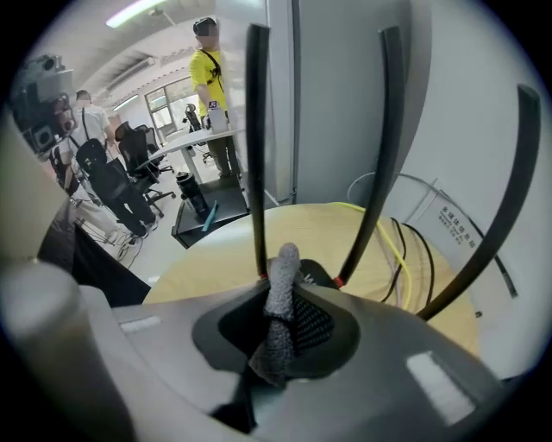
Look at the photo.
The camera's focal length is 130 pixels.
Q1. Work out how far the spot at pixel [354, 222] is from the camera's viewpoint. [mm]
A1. 219 mm

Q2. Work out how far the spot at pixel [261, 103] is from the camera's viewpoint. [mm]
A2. 45 mm

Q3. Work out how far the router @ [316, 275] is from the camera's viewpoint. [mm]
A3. 120 mm

